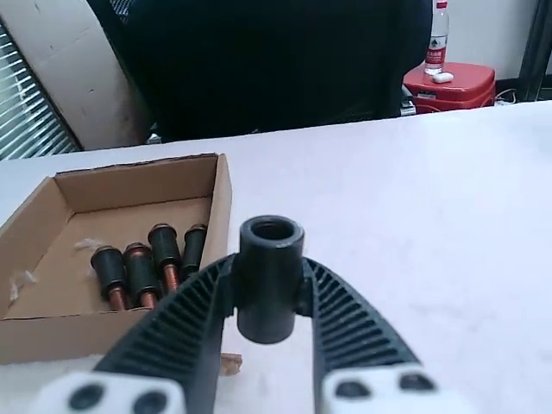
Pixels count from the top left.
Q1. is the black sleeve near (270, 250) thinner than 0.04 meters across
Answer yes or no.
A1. yes

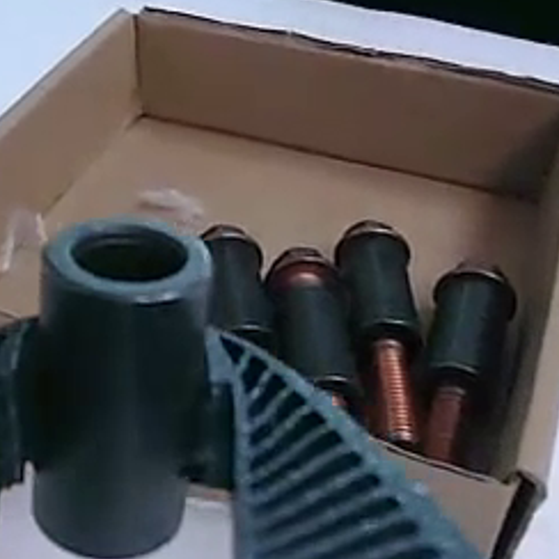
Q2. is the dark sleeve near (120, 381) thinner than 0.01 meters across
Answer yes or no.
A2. no

